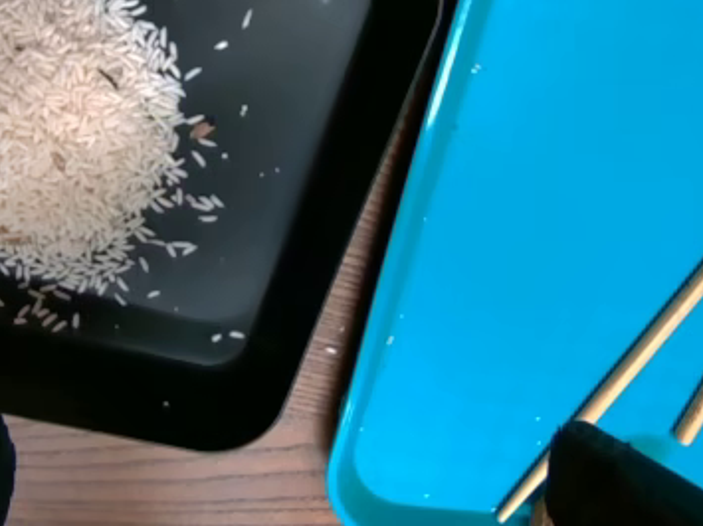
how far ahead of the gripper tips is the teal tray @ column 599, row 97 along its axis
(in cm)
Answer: 16.5 centimeters
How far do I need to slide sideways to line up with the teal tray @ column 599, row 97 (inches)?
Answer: 4.7 inches to the right
